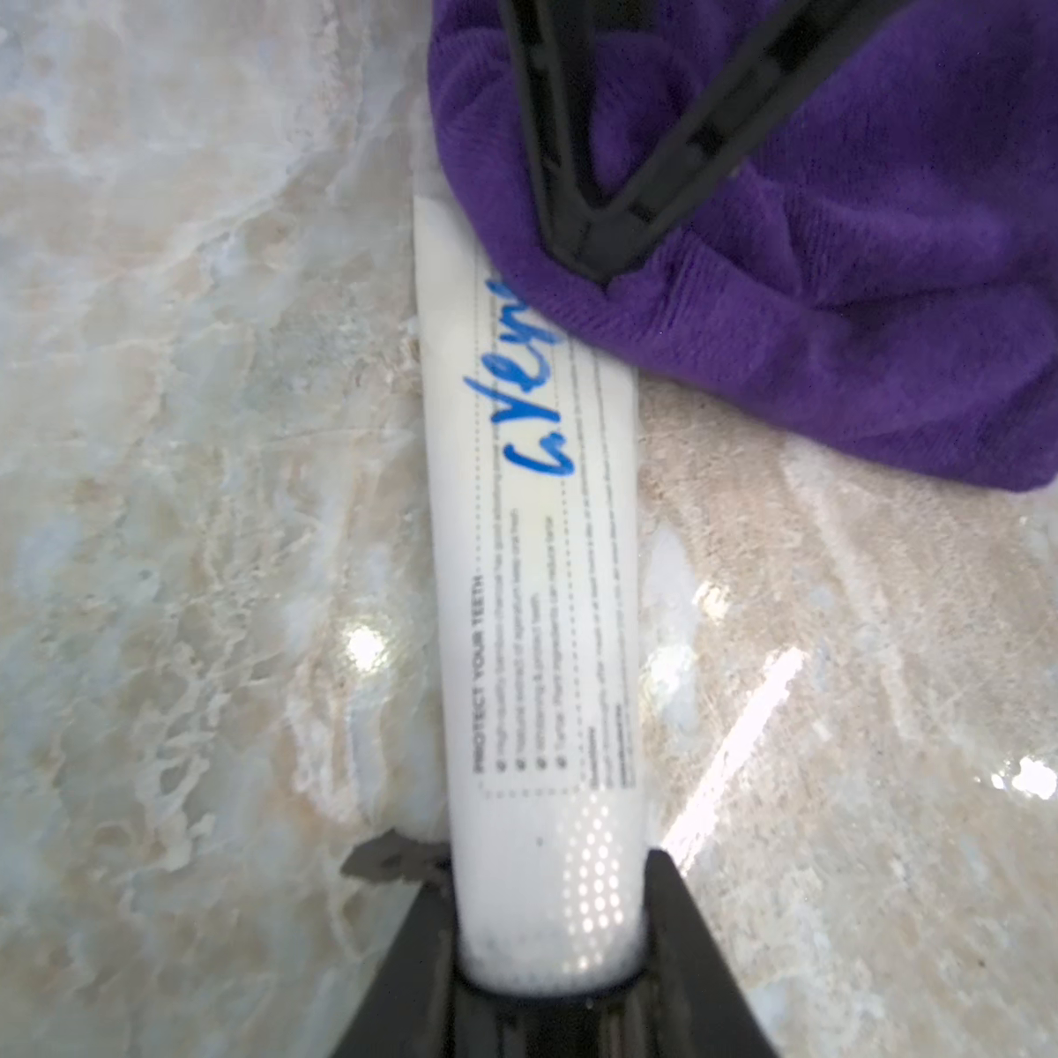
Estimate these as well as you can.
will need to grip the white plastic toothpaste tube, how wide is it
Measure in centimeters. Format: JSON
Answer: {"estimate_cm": 3}
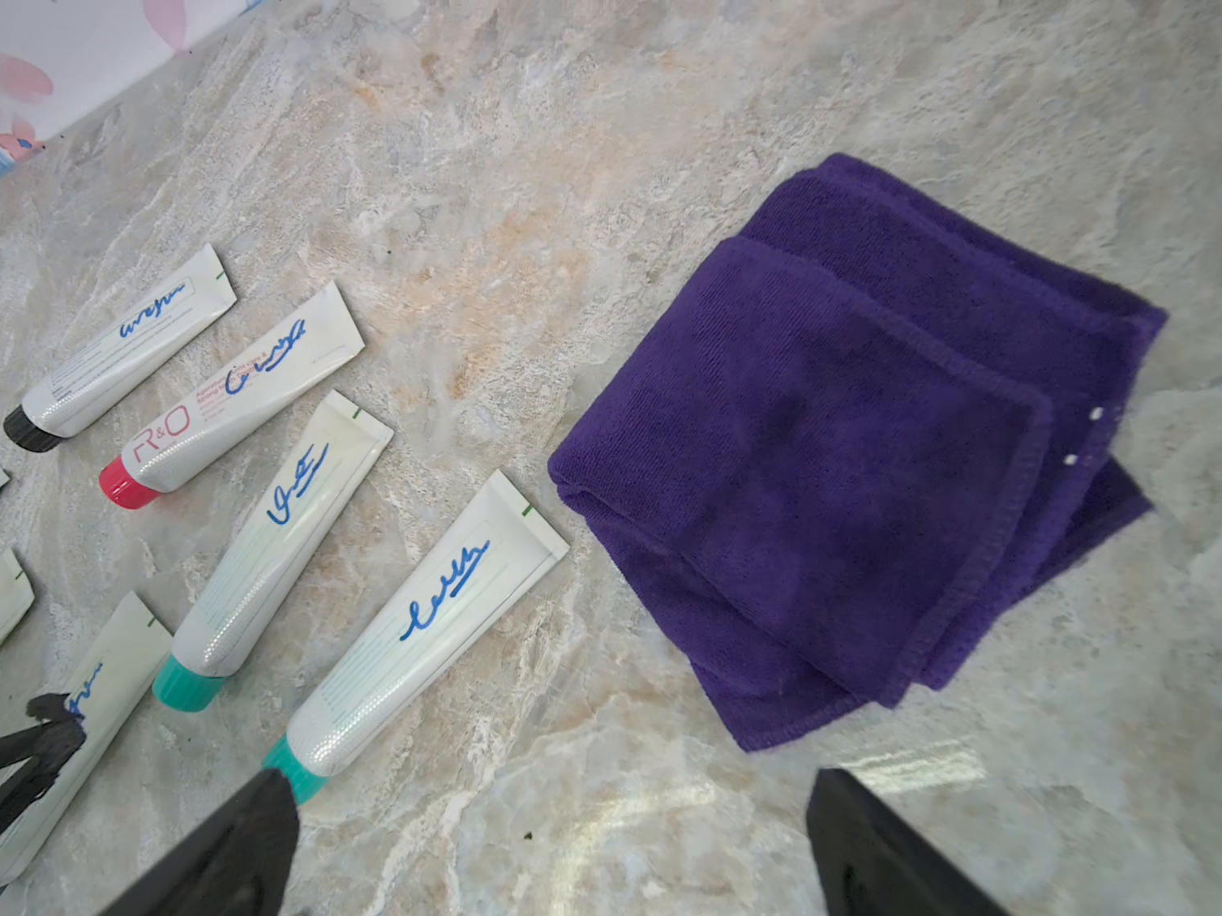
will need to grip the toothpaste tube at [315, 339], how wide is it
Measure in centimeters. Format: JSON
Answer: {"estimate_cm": 4}
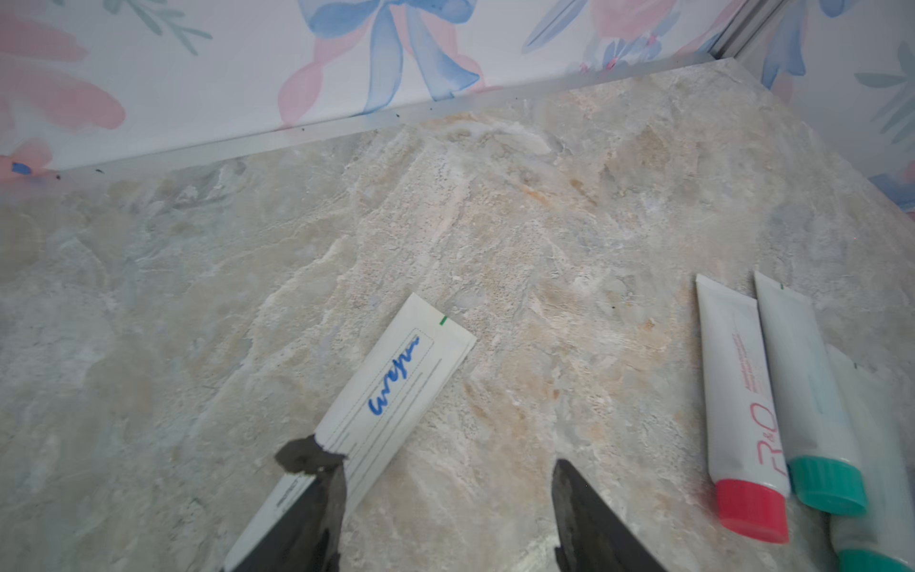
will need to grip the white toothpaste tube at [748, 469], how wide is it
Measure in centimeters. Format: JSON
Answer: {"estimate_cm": 4}
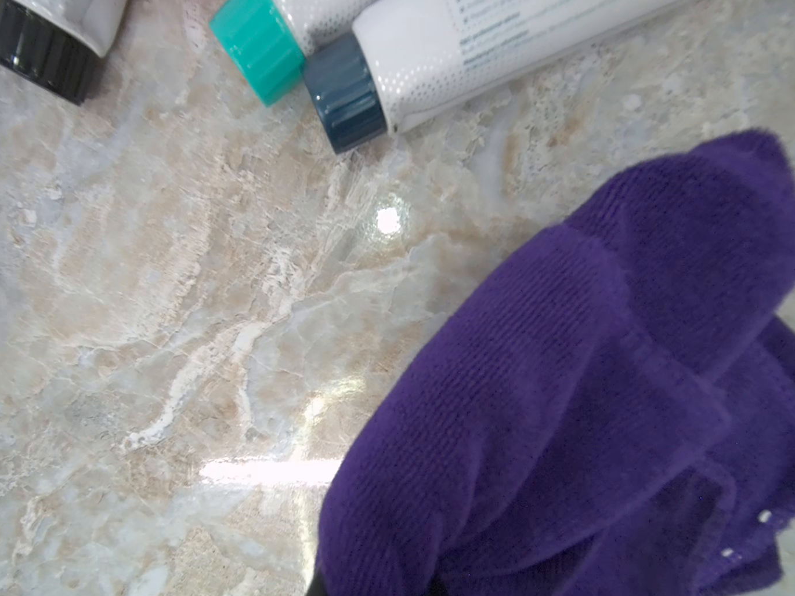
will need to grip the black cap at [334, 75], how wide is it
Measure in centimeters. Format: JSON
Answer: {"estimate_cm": 2}
